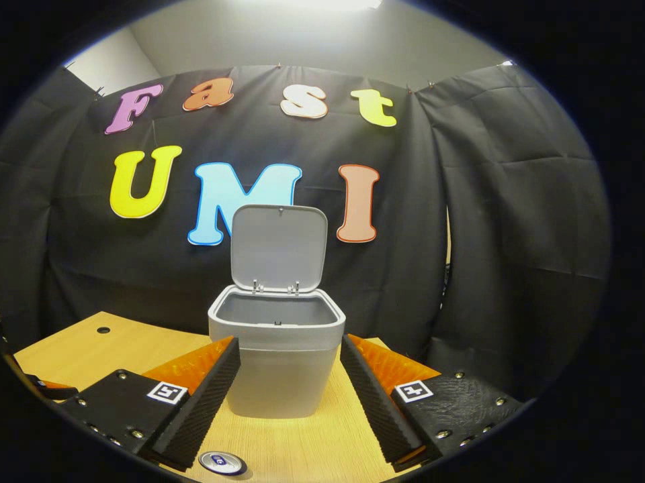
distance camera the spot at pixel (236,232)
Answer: 389 mm.
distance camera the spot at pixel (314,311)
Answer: 435 mm.
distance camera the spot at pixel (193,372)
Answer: 78 mm.
